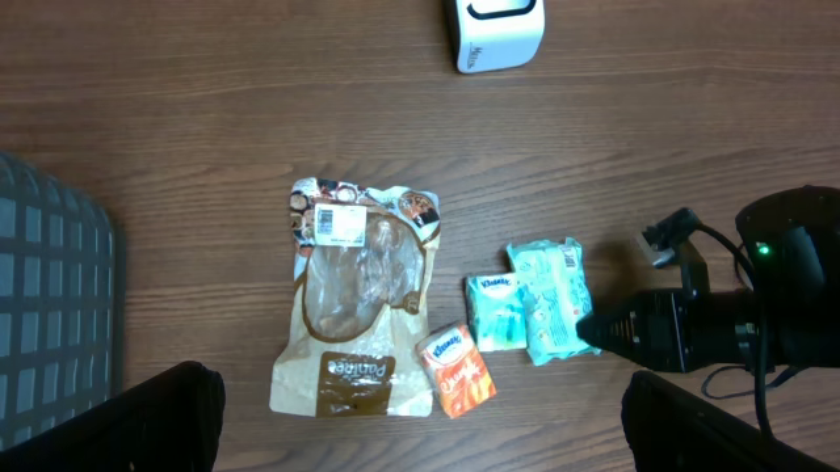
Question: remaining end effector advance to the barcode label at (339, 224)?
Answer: Estimated 302mm.

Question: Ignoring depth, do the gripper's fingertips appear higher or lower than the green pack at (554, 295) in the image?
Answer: The gripper's fingertips are lower in the image.

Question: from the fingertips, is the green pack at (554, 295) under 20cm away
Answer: No

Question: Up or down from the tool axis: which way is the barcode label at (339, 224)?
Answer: Go down.

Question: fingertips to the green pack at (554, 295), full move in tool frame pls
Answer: Shift 132mm to the right, 167mm down and 285mm forward.

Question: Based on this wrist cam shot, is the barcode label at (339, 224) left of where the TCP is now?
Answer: Yes

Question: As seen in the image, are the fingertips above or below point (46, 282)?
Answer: The fingertips appear below point (46, 282) in the image.

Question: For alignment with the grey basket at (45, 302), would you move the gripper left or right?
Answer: Should be left.

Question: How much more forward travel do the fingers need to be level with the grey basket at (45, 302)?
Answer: Looks like 169mm.

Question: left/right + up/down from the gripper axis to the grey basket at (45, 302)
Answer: Move 259mm to the left and 96mm down.

